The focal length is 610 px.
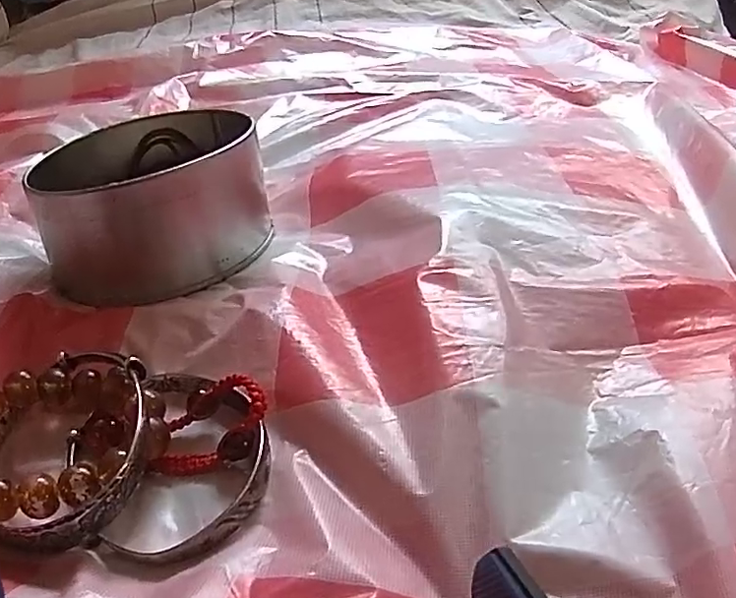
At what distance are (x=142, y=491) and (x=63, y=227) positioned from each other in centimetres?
11.2

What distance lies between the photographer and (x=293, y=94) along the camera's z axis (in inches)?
14.89

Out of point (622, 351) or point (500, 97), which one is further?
point (500, 97)

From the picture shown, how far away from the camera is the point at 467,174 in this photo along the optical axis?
25.9 cm

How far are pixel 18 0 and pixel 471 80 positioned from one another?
784 mm

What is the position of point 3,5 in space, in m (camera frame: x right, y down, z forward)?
(-0.517, -0.481, 0.732)

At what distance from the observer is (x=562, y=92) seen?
1.166ft

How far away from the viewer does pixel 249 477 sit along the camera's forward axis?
139 mm

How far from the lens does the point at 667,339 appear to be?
0.17 meters

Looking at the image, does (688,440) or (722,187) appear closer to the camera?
(688,440)

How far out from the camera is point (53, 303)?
0.21 m

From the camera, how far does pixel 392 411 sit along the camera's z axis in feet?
0.51

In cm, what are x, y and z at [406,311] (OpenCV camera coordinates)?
(1.2, 0.4, 18.5)

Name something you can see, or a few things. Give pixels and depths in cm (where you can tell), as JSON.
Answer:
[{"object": "red cord bracelet", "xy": [212, 427]}, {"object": "red-and-white checked plastic sheet", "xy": [531, 427], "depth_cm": 14.5}]

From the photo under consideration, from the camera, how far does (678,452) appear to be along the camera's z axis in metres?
0.13

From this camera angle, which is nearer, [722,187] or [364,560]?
[364,560]

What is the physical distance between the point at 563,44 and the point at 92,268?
1.480ft

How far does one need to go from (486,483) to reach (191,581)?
70 mm
